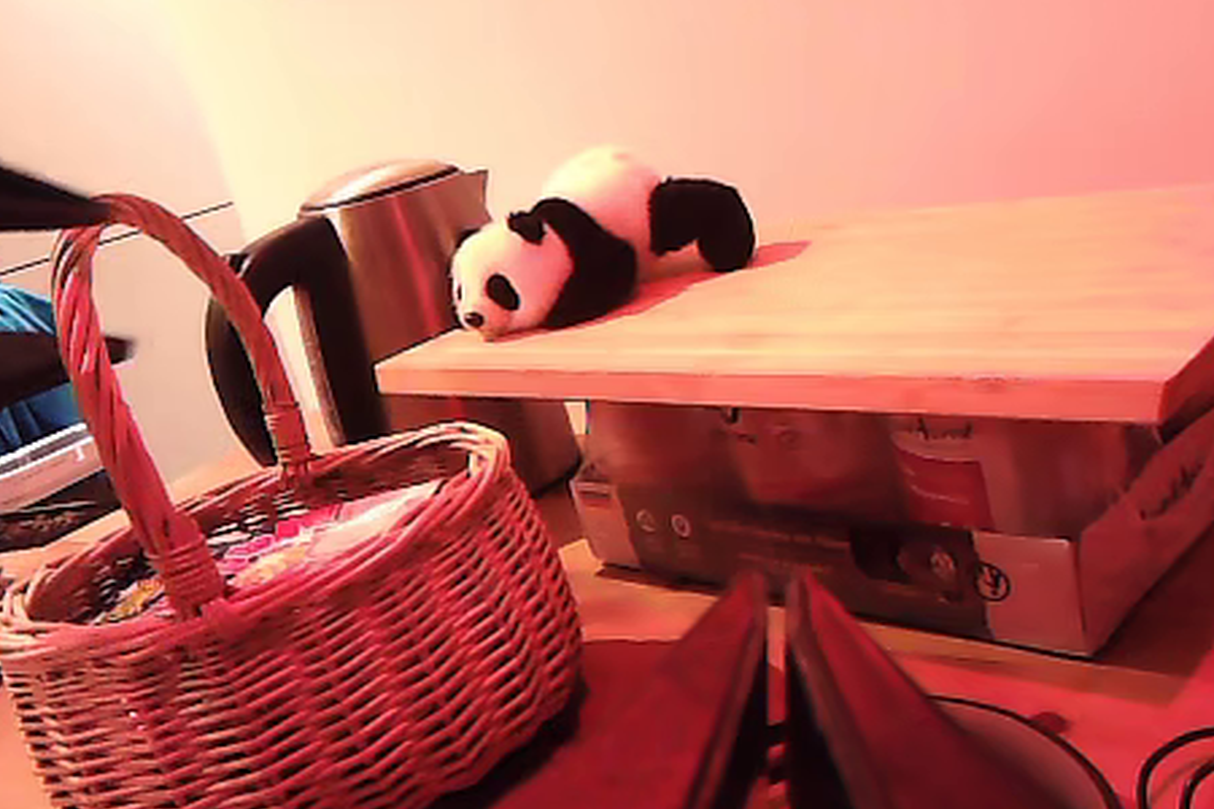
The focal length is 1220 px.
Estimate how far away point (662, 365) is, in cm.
56.1
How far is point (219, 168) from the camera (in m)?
1.25
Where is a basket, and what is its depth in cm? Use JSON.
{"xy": [281, 645], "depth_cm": 43.1}
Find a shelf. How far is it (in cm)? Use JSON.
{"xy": [953, 297], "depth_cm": 56.4}
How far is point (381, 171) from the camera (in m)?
0.82
